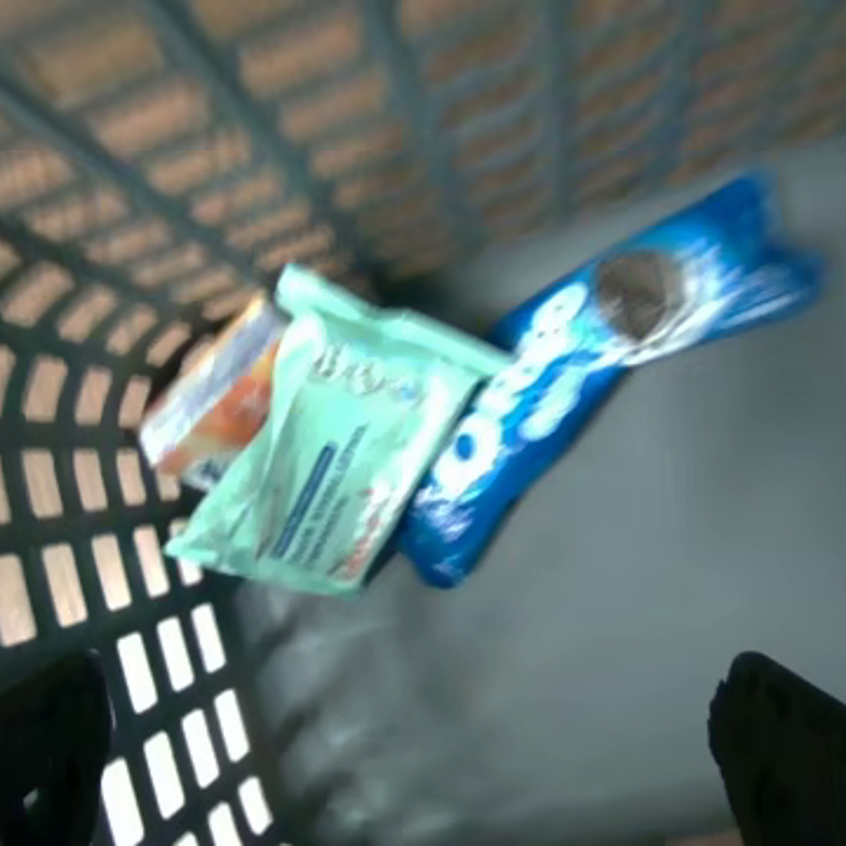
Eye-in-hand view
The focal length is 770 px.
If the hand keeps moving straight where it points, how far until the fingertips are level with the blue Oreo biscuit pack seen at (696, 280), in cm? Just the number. 19.7
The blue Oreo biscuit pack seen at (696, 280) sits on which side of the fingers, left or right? right
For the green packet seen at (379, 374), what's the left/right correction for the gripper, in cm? 1.0 left
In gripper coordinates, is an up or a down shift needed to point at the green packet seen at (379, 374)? down
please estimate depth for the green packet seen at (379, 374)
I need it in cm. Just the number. 26.4
